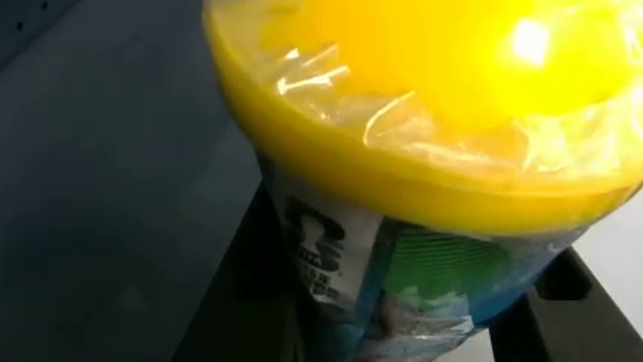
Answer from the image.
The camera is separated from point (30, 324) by 23.9cm.
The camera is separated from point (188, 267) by 25.8cm.
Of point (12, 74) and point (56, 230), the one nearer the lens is point (56, 230).
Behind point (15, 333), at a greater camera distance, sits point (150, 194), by 4.4cm.
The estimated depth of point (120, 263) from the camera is 25.7cm.
